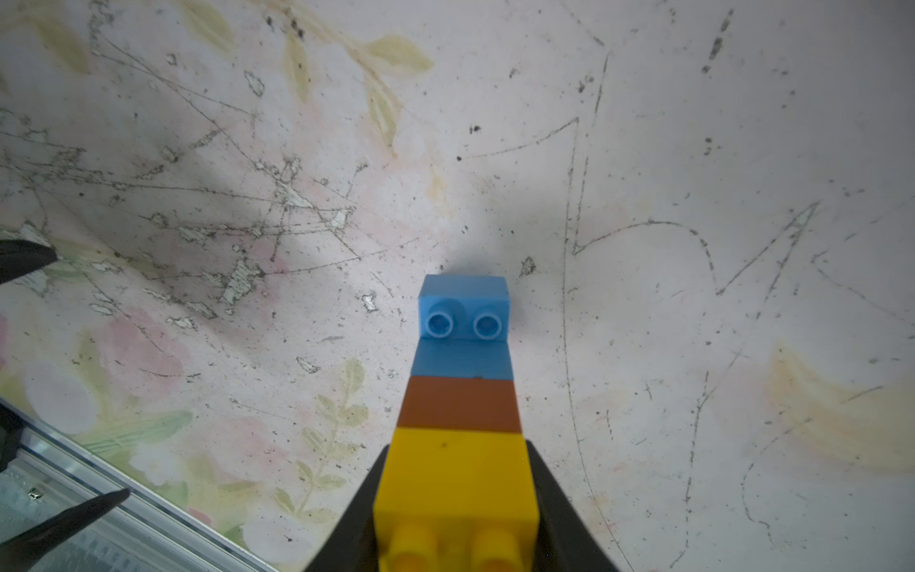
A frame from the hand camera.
<question>The light blue bricks at (463, 318) relative to the end effector axis, up/down, as seen from the wrist camera (inches)? Positive means down.</question>
<answer>-1.1</answer>
<question>What lateral offset separates the light blue bricks at (463, 318) from the gripper's fingertips (inches)? Positive means right.</question>
<answer>0.1</answer>
<question>Report the distance the light blue bricks at (463, 318) lies ahead of the fingertips along the gripper's heading. [inches]</question>
<answer>1.2</answer>
<question>my fingertips and the yellow brick at (458, 474), less than 0.6 inches apart? Write 1 for yes and 0 for no.</question>
<answer>0</answer>
